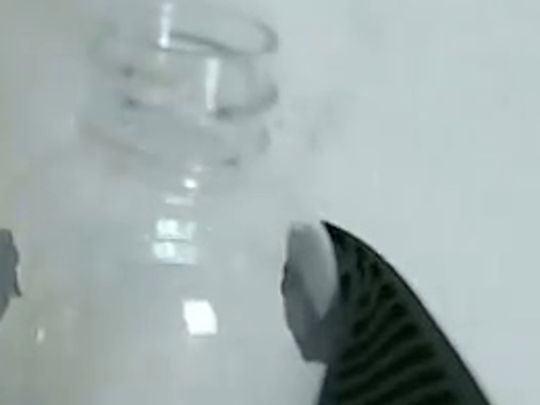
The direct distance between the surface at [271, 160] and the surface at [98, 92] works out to 3.1 cm.
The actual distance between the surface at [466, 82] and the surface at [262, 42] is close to 3.5 cm.
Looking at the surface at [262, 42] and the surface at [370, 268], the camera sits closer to the surface at [370, 268].
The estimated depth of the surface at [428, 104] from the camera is 16.0 cm.
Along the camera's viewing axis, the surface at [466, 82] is 16.0 cm out.
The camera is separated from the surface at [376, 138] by 16.1 cm.
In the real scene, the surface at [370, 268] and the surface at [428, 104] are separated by 4.5 cm, point to point.
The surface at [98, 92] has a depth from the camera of 14.8 cm.
